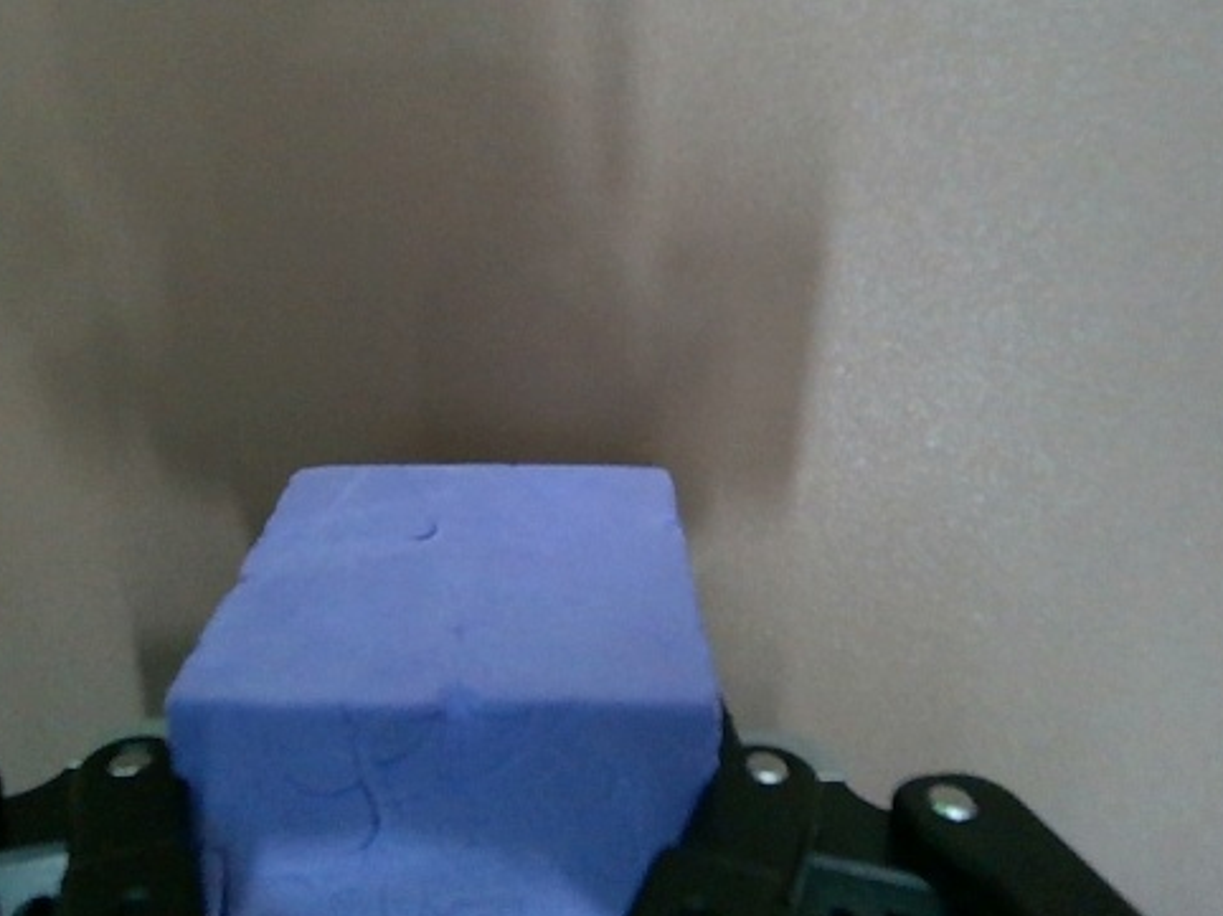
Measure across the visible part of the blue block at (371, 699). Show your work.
Real size: about 5.9 cm
Edge pixels: (171, 699), (719, 699)
Size in the image = 719 - 171 = 548 px
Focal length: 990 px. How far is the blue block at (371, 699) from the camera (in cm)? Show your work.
Distance from the camera = focal length * real size / size in the image = 990 * 5.9 / 548 = 10.7 cm
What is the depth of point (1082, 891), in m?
0.092
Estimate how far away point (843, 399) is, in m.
0.155
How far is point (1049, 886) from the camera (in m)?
0.093
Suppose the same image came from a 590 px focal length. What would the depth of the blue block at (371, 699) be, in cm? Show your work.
Distance from the camera = focal length * real size / size in the image = 590 * 5.9 / 548 = 6.4 cm
